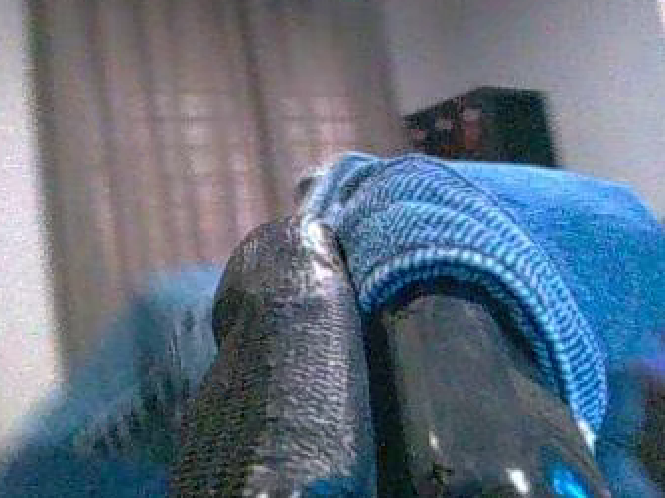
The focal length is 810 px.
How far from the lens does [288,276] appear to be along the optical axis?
7.3cm

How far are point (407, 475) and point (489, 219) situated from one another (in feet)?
0.099

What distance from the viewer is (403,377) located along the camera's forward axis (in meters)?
0.068

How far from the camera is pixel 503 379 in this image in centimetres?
6.7

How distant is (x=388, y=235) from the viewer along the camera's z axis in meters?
0.082

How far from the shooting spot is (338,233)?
8.7 cm

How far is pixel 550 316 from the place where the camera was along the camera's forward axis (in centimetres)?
7.7

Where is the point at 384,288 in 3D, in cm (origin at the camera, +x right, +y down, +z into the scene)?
(0.5, 0.4, 7.7)

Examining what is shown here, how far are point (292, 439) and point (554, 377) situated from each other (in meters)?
0.028

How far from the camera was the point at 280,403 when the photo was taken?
6.1 centimetres

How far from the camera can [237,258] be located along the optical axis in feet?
0.278

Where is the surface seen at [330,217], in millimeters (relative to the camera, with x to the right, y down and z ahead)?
(0, -4, 93)

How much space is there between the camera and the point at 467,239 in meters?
0.080

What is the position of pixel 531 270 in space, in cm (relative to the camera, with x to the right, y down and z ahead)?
(1.9, 0.2, 7.8)
